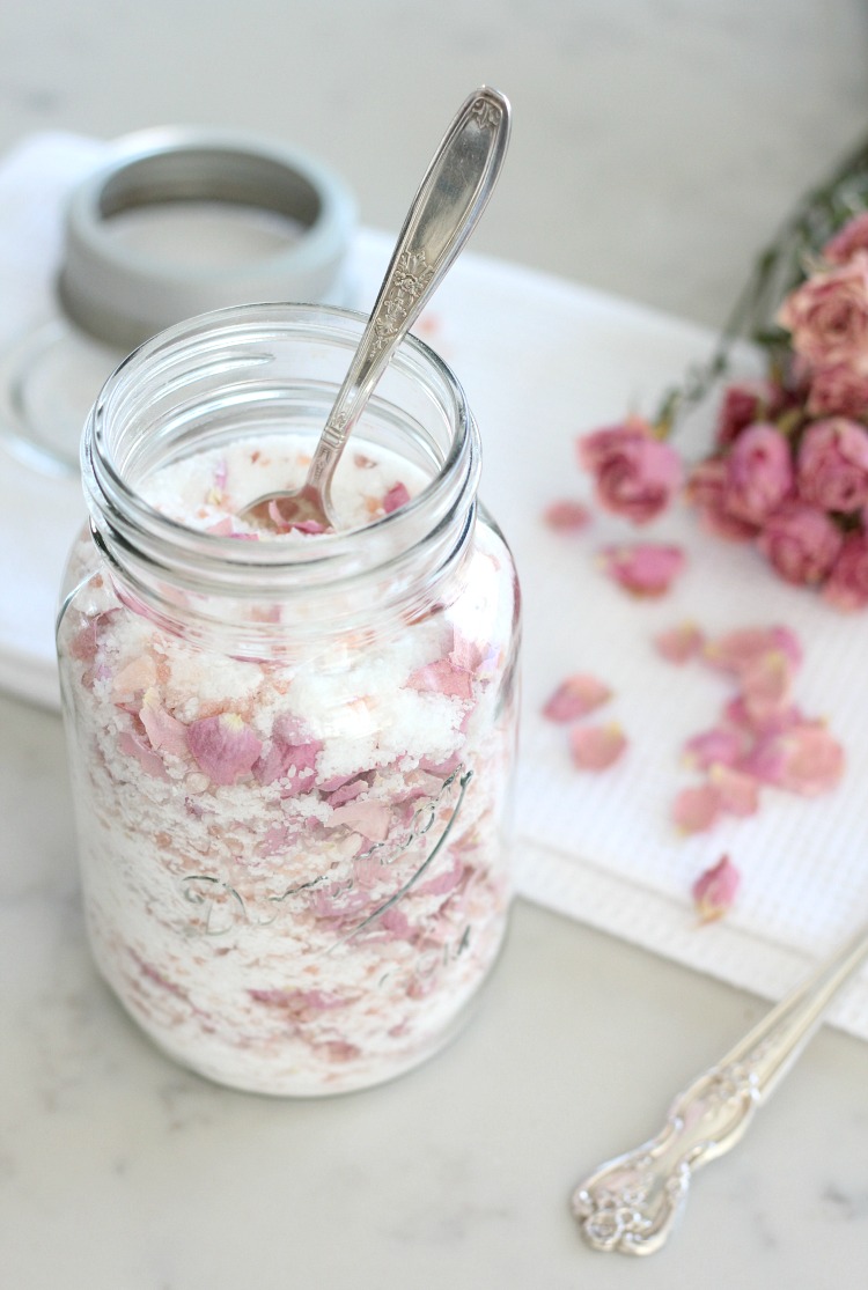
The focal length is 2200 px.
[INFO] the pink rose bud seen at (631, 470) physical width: 3 centimeters.
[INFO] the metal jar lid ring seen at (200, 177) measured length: 8 centimeters.
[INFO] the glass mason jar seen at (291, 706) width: 9 centimeters.
